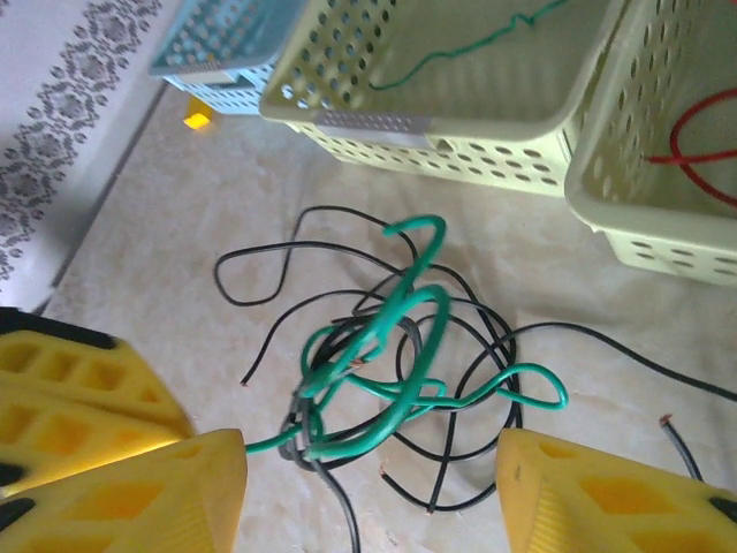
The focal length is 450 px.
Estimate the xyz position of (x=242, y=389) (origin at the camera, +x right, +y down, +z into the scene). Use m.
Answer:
(-0.096, 0.082, 0.344)

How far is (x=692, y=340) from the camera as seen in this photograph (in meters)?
0.198

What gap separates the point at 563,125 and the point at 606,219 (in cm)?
4.5

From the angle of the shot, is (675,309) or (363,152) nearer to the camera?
(675,309)

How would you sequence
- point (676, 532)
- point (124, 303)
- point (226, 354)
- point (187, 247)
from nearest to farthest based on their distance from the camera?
1. point (676, 532)
2. point (226, 354)
3. point (187, 247)
4. point (124, 303)

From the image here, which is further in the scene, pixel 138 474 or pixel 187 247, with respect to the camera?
pixel 187 247

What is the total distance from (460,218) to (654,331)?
0.125 m

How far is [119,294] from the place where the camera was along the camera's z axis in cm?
49.6

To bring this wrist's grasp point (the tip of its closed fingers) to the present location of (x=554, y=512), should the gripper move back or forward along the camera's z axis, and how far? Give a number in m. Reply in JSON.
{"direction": "back", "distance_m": 0.026}

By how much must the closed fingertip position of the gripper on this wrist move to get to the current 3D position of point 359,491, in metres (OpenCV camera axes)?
(-0.006, 0.087, 0.170)

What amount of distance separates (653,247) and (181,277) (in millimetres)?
394

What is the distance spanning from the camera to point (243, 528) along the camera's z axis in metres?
0.300

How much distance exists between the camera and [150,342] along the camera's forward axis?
17.01 inches

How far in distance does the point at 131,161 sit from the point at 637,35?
594 mm

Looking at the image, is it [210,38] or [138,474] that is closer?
[138,474]

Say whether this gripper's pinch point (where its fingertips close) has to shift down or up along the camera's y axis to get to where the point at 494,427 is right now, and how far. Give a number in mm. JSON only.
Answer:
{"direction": "down", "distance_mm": 40}

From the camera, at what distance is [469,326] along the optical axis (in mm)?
256

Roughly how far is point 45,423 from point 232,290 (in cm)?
27.8

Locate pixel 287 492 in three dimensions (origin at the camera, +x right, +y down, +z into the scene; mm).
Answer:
(-53, 136, 291)

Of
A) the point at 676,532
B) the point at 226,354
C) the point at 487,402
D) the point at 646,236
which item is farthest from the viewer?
the point at 226,354

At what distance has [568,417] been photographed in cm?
21.6

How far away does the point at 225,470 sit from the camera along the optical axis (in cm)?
8.1

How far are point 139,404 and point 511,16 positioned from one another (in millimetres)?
328

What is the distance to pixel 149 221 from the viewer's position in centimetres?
51.3

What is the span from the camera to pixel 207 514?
2.87 inches

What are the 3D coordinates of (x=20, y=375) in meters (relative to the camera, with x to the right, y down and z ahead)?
(-0.094, 0.025, 0.121)

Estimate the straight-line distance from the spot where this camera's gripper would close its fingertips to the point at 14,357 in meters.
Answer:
0.107
